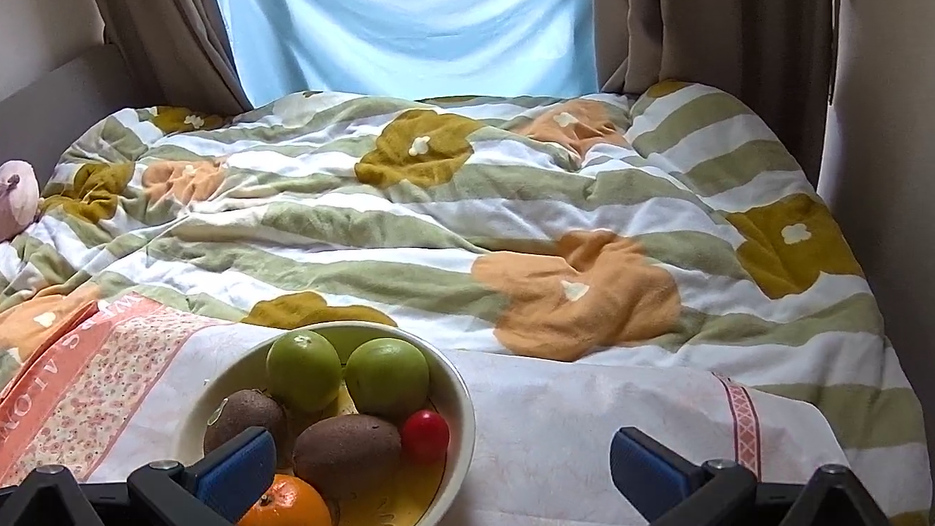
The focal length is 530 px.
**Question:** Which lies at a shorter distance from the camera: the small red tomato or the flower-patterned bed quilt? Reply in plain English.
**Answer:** Looks like the small red tomato.

